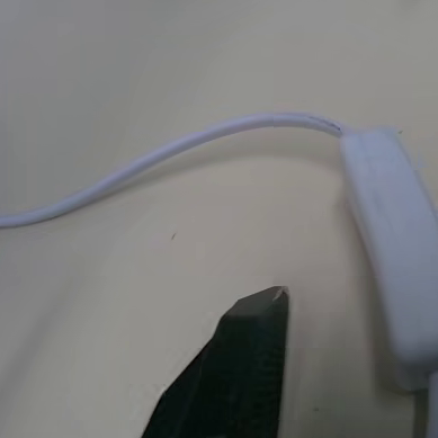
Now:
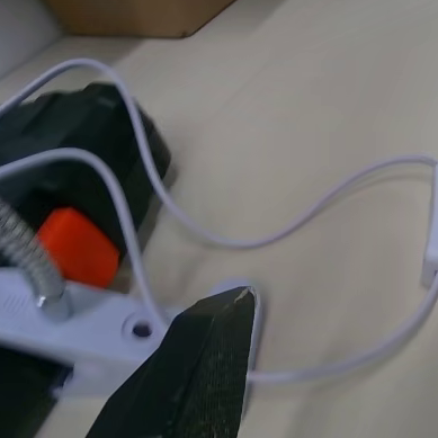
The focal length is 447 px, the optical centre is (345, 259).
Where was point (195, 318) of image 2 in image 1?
on the gripper
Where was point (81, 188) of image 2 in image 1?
out of view
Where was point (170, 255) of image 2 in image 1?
out of view
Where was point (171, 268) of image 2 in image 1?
out of view
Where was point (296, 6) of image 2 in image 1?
out of view
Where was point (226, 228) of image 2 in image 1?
out of view
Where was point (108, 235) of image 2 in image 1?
out of view
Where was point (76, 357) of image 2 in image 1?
out of view
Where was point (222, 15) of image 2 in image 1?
out of view
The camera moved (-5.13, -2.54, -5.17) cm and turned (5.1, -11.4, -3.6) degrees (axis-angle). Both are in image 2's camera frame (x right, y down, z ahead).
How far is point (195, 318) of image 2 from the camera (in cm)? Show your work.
Same point in image 1: it moves with the camera, so can't triangulate
Estimated depth ≈ 7.8 cm
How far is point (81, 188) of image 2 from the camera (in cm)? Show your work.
Same point in image 1: out of view, so can't triangulate
Estimated depth ≈ 22.3 cm
